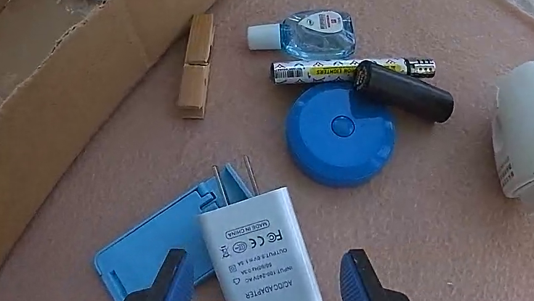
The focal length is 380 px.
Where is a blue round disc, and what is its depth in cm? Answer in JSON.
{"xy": [340, 136], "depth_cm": 16.5}
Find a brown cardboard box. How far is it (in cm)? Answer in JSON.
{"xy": [42, 25], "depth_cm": 20.9}
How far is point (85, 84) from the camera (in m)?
0.149
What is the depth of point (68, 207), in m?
0.168
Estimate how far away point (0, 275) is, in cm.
15.5
